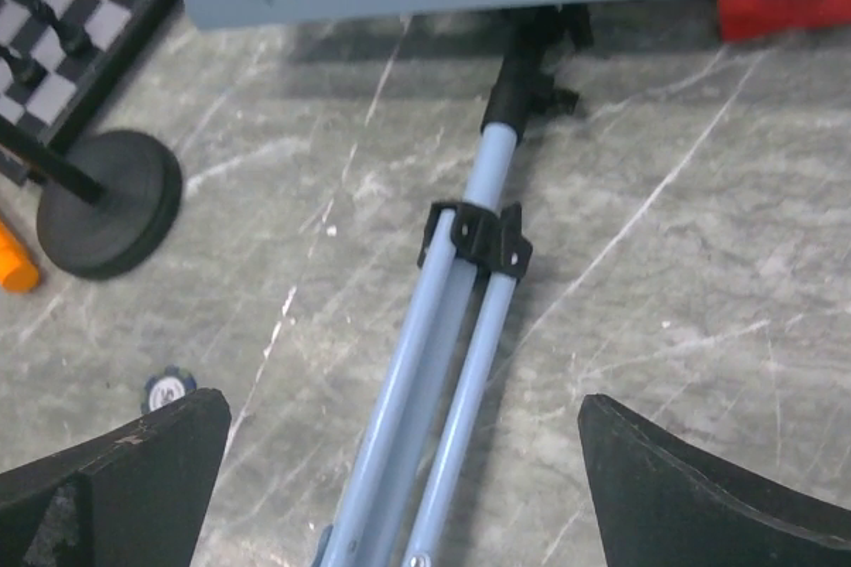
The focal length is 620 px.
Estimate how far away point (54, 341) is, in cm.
42.4
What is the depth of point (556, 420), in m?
0.31
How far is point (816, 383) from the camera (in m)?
0.28
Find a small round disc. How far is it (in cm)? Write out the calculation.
Location: (101, 236)
Opposite edges: (63, 270), (154, 141)
Size in pixels = √((154 - 63)² + (270 - 141)²) = 158 px
Real size ≈ 10.9 cm
Distance = focal length · real size / size in pixels = 620 · 10.9 / 158 = 42.8 cm
